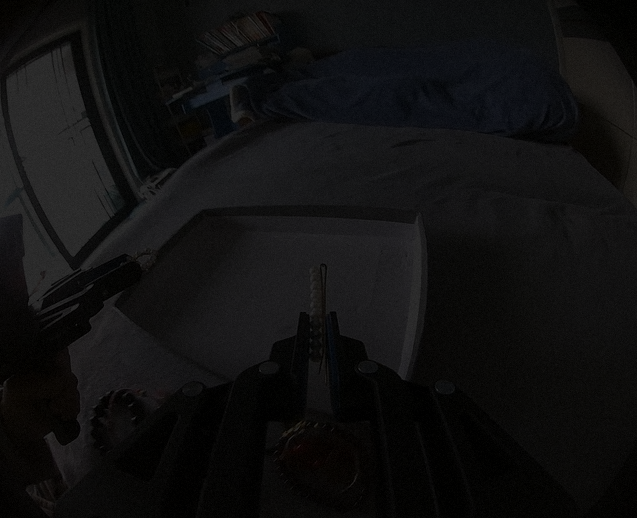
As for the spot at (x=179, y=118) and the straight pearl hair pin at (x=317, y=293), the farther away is the spot at (x=179, y=118).
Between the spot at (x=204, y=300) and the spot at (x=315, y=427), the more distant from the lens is the spot at (x=204, y=300).
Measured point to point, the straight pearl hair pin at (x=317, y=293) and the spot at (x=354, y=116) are 82.2 cm apart.
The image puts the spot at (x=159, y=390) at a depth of 16.4 cm.
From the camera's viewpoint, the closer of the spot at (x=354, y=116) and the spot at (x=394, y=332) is the spot at (x=394, y=332).
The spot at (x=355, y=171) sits 40.4 cm from the camera.
